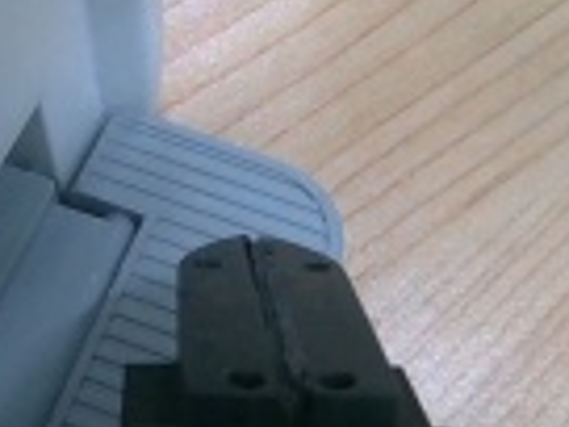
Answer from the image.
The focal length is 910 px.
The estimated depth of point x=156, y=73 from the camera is 13 cm.
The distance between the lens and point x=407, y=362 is 13 cm.
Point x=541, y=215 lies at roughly 14 cm from the camera.
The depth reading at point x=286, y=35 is 16 cm.
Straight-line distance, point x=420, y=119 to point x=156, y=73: 4 cm.
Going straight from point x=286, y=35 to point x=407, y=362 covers 6 cm.
